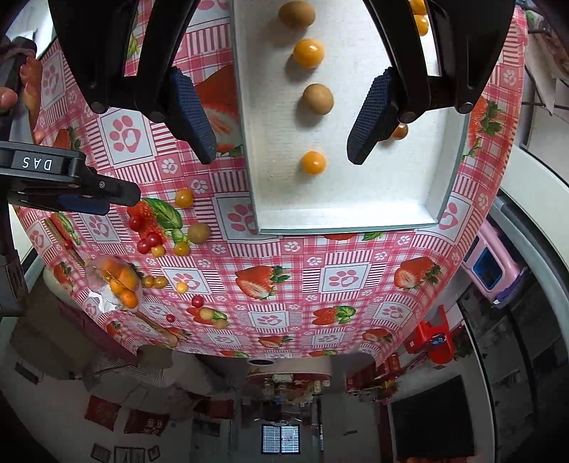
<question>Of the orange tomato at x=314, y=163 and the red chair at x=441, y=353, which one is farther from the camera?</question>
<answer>The red chair.</answer>
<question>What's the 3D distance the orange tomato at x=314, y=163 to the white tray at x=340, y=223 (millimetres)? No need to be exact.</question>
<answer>Approximately 70 mm.</answer>
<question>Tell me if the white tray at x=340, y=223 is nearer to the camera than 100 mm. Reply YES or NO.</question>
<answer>NO.</answer>
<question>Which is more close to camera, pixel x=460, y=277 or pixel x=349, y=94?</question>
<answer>Pixel x=349, y=94.</answer>
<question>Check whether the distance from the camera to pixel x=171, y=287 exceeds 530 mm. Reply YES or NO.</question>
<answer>NO.</answer>
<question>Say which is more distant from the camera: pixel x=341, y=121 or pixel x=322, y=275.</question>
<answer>Pixel x=322, y=275.</answer>
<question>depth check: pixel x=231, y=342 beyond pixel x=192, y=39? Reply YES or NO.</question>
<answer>YES.</answer>
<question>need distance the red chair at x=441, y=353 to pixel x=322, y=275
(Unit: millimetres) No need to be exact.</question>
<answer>Approximately 2001 mm.</answer>
